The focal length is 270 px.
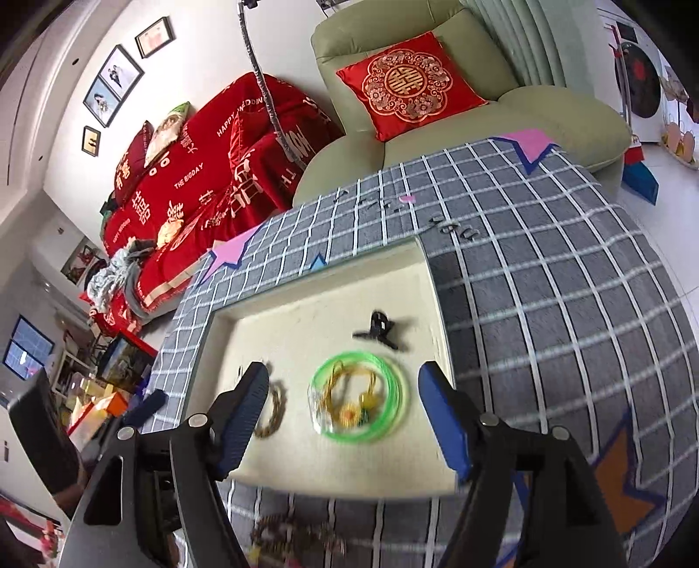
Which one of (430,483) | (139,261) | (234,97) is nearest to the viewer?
(430,483)

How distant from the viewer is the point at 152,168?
137.1 cm

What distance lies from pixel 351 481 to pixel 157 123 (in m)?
2.31

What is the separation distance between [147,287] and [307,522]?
1.73 metres

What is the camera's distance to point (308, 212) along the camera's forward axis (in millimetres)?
445

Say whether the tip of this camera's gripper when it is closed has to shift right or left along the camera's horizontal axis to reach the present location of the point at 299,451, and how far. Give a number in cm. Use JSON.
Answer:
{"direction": "left", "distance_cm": 3.7}

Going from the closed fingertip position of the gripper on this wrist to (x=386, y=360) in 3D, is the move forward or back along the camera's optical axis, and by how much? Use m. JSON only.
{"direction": "forward", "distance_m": 0.087}

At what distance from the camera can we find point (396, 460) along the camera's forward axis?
0.16 metres

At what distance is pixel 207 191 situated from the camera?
143.3 centimetres

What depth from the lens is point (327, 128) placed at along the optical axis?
3.936 feet

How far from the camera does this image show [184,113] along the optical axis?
1.23 meters

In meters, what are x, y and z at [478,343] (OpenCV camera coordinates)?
(0.105, 0.035, 0.186)

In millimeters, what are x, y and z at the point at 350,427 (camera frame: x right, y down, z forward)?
(6, 97, 186)

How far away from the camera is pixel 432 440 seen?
161mm

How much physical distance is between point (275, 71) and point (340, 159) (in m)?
1.06

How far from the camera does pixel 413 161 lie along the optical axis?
38.3 cm

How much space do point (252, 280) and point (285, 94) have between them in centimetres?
129.8

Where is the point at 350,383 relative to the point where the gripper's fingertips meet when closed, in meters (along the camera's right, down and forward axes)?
(0.005, 0.035, 0.088)

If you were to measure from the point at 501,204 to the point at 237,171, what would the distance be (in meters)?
0.82

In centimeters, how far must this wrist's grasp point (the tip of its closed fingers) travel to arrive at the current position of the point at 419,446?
9.2

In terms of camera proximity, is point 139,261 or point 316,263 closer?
point 316,263

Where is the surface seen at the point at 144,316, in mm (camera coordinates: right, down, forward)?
(-1419, 126, 1544)

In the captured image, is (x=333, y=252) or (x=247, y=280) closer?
(x=333, y=252)

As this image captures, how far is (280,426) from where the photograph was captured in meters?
0.23

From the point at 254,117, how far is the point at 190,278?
0.85m

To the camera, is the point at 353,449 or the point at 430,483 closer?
the point at 430,483

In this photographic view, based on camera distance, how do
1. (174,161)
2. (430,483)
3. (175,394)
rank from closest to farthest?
(430,483)
(175,394)
(174,161)
